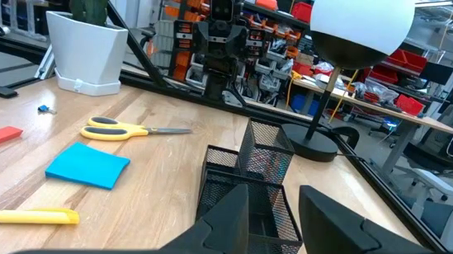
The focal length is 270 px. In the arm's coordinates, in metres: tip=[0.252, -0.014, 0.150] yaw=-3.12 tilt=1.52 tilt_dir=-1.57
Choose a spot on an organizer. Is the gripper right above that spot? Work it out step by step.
Organizer: pixel (266, 151)
Where the gripper would land: below the picture
Error right in the picture ~ 0.033 m
Error up in the picture ~ 0.206 m
Picture right, in the arm's axes = (cos(yaw), sin(yaw)) = (cos(-3.12), sin(-3.12)) = (-1.000, -0.022)
Picture up, in the arm's axes = (-sin(yaw), cos(yaw)) = (0.022, -1.000)
Move = error right * picture right + error up * picture up = 0.033 * (-1.000, -0.022) + 0.206 * (0.022, -1.000) = (-0.028, -0.207) m
Goal = tip + move = (0.252, -0.014) + (-0.028, -0.207) = (0.224, -0.221) m
Distance to move = sqrt((-0.028)**2 + (-0.207)**2) = 0.209 m
Lined up (within 0.02 m)? 0.209 >= 0.02, so no
